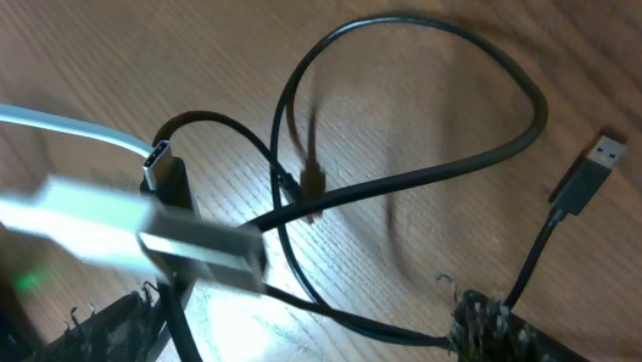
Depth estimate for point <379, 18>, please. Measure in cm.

22.5 cm

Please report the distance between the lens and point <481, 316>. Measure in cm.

8.4 cm

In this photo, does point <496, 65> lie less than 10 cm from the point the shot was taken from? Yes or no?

No

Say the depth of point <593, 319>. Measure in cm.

21.4 cm

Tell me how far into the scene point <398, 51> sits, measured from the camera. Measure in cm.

22.5 cm

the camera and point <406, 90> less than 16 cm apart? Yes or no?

No

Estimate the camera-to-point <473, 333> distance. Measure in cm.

8.4 cm

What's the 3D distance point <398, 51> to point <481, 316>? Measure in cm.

17.3 cm

